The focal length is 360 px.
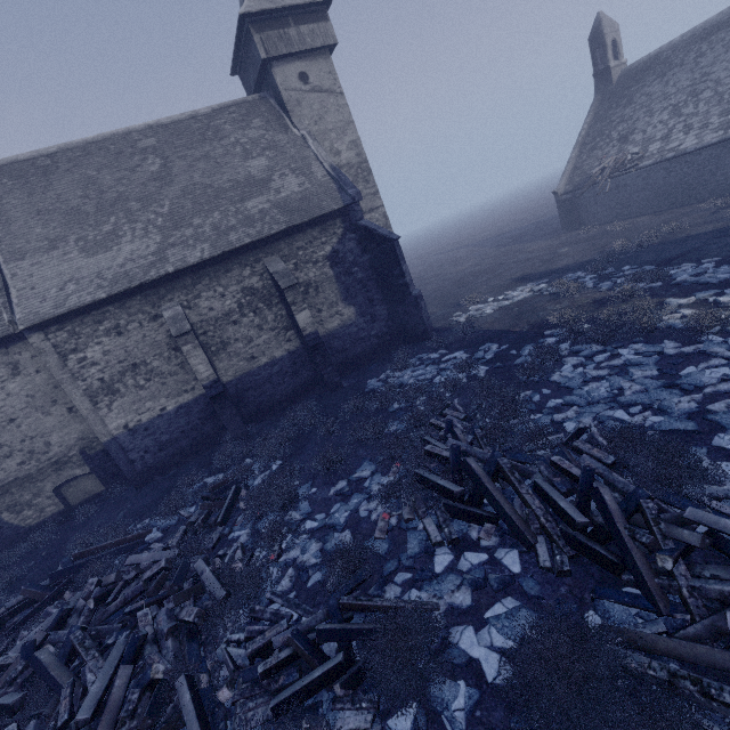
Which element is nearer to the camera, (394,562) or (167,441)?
(394,562)

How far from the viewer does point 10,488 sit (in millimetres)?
13266

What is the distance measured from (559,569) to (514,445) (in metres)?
2.88

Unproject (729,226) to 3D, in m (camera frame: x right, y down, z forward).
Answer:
(15.14, -5.76, 15.16)

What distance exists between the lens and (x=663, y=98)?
888 inches

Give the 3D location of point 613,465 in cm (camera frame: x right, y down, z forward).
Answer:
(412, 168, 607)

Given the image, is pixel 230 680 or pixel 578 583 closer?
pixel 578 583

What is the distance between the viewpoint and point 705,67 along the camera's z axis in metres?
20.8

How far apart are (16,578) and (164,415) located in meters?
6.28

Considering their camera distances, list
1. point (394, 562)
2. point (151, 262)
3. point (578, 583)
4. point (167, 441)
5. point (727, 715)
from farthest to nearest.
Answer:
point (167, 441) → point (151, 262) → point (394, 562) → point (578, 583) → point (727, 715)

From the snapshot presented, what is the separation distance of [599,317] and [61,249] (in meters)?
18.9

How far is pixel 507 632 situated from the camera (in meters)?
4.60

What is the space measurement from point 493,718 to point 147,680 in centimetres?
492

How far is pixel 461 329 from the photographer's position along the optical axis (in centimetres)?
1614

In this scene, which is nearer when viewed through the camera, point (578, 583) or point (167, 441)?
point (578, 583)

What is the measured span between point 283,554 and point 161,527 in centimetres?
529

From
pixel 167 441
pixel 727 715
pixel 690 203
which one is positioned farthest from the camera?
pixel 690 203

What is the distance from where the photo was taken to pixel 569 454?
6.72 metres

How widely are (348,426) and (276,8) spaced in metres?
17.7

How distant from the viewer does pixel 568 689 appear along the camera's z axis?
372 cm

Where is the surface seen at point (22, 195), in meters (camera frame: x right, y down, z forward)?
(-13.05, -6.45, 13.90)

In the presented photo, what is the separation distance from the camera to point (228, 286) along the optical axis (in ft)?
48.0

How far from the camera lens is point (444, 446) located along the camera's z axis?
8.13 metres
